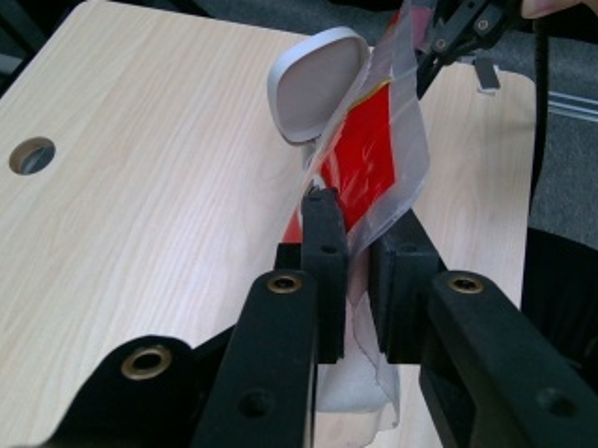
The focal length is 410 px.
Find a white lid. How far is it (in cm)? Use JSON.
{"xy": [314, 70], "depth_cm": 26.1}
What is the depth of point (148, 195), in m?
0.410
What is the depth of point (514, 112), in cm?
44.2
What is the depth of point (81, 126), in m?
0.452
